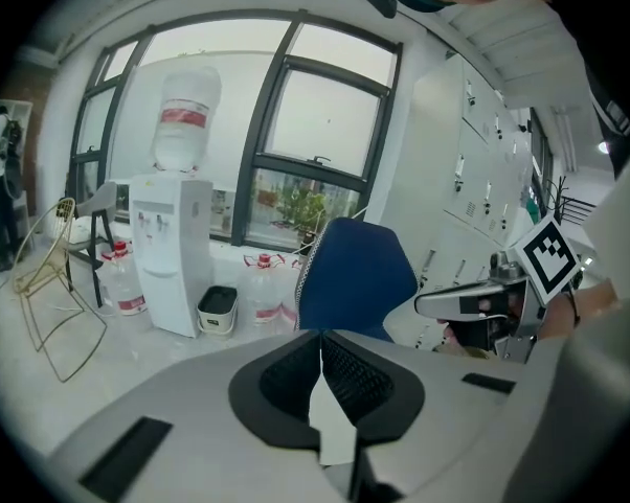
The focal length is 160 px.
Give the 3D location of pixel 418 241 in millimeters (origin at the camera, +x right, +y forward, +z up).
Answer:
(502, 689, 52)

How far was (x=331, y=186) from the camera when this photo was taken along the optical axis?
4.167ft

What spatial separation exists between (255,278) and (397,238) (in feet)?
2.342

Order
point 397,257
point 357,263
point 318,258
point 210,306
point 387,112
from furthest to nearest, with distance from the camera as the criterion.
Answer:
point 387,112 > point 210,306 > point 397,257 > point 357,263 > point 318,258

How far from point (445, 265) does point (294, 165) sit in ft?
3.921

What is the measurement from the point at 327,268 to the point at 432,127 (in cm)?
95.6

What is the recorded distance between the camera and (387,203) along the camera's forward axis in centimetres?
99.4

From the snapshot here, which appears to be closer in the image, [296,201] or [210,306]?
[210,306]

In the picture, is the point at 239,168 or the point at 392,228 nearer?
the point at 392,228

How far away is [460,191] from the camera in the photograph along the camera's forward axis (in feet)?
1.818

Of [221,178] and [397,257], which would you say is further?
[221,178]

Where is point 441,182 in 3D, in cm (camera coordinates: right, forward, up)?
(57.3, 57.4, 31.8)

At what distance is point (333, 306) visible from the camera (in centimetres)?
49.6

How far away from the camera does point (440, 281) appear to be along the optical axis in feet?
2.363

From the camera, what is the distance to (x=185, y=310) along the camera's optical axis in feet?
2.213

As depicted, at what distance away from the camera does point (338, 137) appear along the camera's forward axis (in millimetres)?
1113

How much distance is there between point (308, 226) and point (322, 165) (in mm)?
520

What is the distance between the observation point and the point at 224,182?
114.1 cm

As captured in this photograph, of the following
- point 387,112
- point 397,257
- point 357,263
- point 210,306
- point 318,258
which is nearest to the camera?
point 318,258

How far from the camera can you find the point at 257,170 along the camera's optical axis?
1148 mm

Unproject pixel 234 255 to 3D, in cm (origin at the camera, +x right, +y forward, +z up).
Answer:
(-57.4, 107.2, -3.0)

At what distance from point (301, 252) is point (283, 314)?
43.4 centimetres

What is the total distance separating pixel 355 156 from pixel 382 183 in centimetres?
33.7
